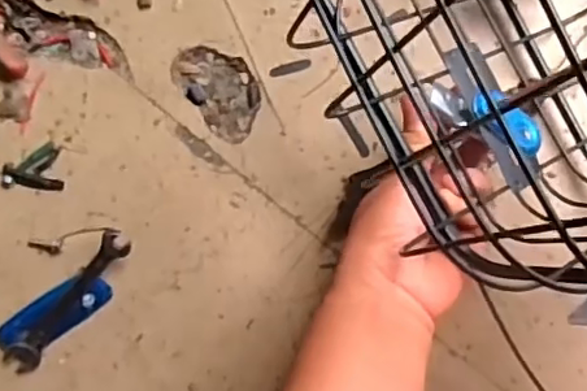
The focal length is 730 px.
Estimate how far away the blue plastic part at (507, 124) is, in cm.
44.1
